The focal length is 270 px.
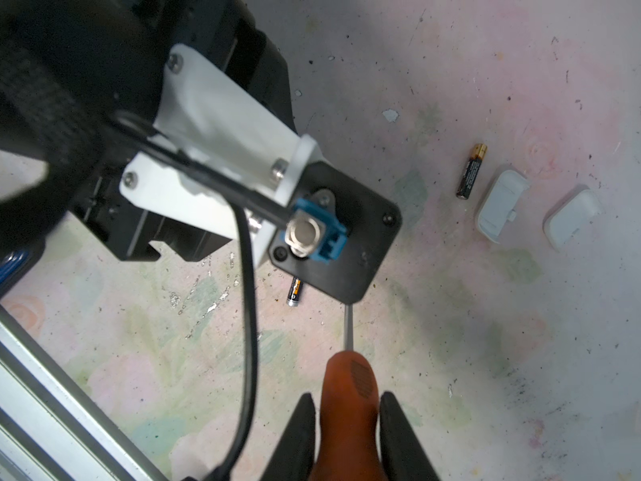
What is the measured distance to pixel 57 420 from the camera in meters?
0.212

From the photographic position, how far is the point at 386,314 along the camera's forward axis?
0.224 m

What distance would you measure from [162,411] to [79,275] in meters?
0.112

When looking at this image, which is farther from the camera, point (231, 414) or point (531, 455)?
point (531, 455)

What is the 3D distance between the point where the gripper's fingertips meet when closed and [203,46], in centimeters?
12.7

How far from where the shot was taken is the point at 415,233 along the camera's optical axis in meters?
0.223

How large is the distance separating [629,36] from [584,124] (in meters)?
0.085

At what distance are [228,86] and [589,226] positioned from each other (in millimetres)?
317

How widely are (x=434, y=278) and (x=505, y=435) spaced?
0.163 metres

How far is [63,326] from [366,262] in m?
0.244

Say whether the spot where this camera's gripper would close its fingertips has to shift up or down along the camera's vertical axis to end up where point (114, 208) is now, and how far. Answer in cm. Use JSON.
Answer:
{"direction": "up", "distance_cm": 6.6}

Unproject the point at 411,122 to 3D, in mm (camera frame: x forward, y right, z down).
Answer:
(220, 76, -90)

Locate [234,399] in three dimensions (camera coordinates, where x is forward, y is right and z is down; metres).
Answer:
(0.219, -0.067, 0.120)

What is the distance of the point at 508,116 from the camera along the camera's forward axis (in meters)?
0.225

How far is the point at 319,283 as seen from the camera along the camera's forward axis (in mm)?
78

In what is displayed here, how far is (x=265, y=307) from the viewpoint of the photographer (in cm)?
21.7

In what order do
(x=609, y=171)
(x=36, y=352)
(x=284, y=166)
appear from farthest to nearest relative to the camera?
(x=609, y=171) > (x=36, y=352) > (x=284, y=166)

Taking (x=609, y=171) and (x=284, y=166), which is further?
(x=609, y=171)

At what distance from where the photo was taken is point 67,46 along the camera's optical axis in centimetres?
7.7

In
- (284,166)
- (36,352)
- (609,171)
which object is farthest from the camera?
(609,171)

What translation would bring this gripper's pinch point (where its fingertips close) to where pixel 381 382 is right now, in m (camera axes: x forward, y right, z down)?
(0.134, 0.047, 0.060)

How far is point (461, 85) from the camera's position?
0.726 ft

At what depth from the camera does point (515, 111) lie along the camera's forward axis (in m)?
0.225

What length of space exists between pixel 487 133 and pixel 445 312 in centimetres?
14.9

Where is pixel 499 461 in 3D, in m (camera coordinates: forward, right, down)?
(0.237, 0.172, 0.199)

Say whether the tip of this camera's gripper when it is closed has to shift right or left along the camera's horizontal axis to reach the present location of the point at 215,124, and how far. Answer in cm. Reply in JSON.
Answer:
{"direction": "left", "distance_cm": 4.1}

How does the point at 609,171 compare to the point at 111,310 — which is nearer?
the point at 111,310
